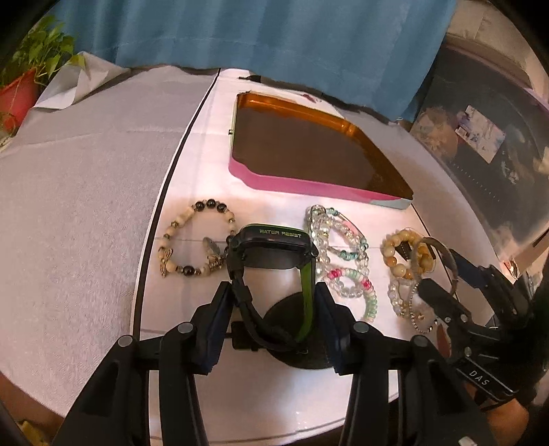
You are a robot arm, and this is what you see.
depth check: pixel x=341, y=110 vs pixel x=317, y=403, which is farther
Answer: Pixel x=341, y=110
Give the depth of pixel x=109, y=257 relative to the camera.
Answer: 4.6 inches
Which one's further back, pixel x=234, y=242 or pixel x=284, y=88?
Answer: Pixel x=284, y=88
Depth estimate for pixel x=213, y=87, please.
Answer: 14.6 inches
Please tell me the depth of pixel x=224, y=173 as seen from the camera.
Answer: 7.8 inches
